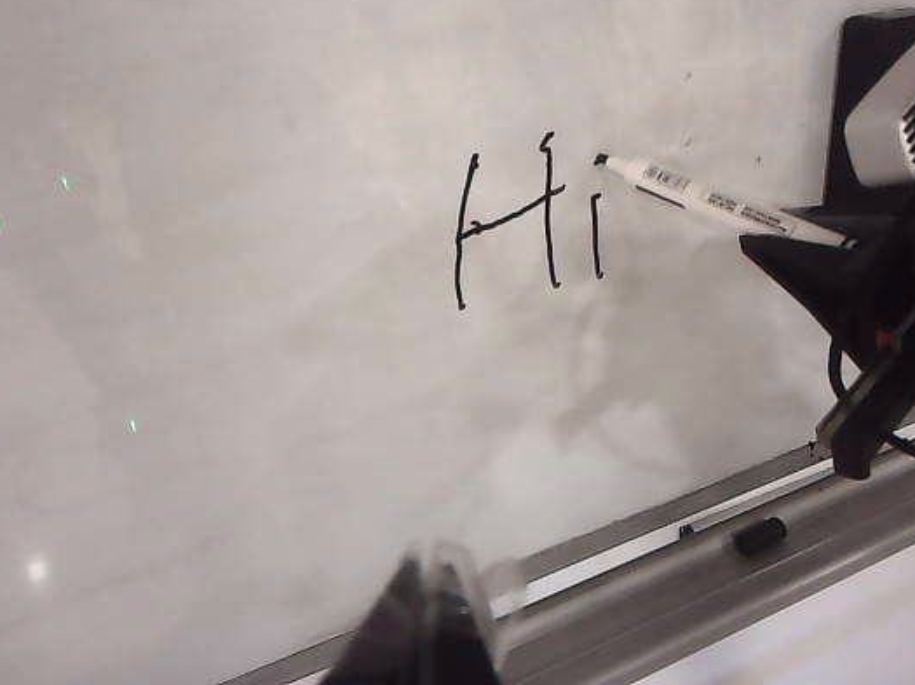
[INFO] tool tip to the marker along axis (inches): 9.5
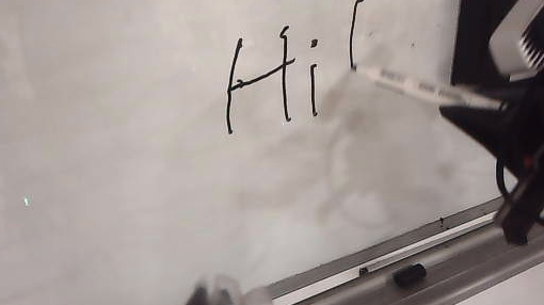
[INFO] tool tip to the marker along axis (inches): 10.0
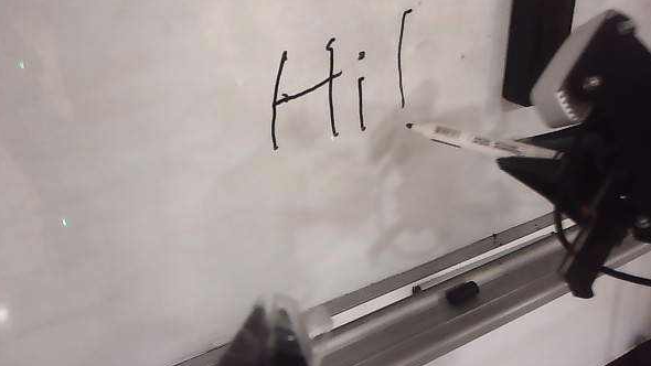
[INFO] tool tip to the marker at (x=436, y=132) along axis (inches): 11.4
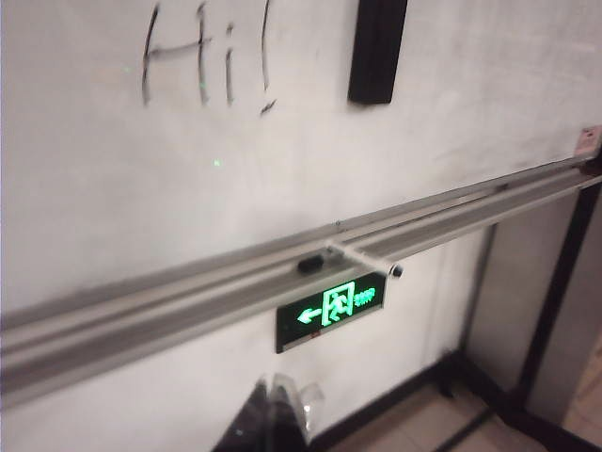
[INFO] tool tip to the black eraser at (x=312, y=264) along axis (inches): 15.3
